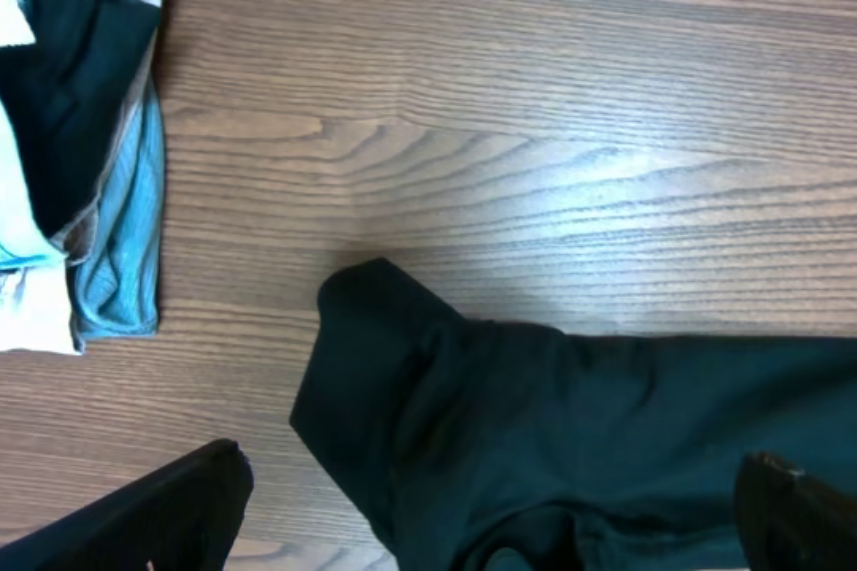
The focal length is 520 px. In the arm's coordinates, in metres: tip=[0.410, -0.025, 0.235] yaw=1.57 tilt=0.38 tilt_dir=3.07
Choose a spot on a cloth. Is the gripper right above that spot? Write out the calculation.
Cloth: at (530, 446)
Where the gripper would land: (480, 309)
Error right in the image ~ 0.033 m
Error up in the image ~ -0.085 m
Image right, in the arm's axes = (cos(yaw), sin(yaw)) = (cos(1.57), sin(1.57)) = (0.001, 1.000)
Image up, in the arm's axes = (-sin(yaw), cos(yaw)) = (-1.000, 0.001)
Move = error right * image right + error up * image up = 0.033 * (0.001, 1.000) + (-0.085) * (-1.000, 0.001) = (0.085, 0.033) m
Goal = tip + move = (0.410, -0.025) + (0.085, 0.033) = (0.495, 0.008) m
Length of the move = sqrt(0.085**2 + 0.033**2) = 0.091 m
Lined up (within 0.02 m)? 0.091 >= 0.02, so no
